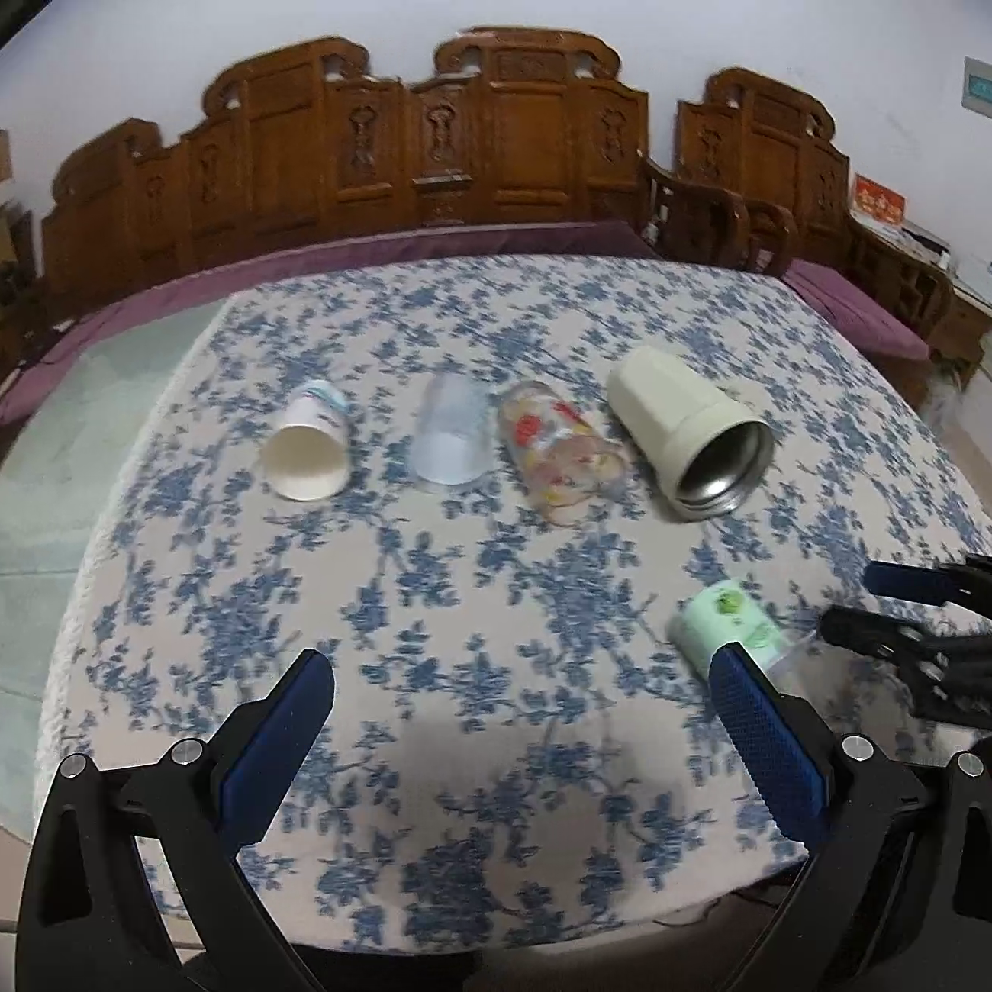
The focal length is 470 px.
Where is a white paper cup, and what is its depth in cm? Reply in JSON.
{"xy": [310, 455], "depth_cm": 31.5}
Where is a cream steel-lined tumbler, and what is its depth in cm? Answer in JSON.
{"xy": [692, 432], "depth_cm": 28.8}
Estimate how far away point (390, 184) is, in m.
1.023
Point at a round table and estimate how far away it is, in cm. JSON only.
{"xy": [448, 764], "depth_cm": 22.5}
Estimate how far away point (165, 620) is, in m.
0.261
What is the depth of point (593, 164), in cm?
105.3
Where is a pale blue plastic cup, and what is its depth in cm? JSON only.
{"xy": [452, 443], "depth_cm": 32.1}
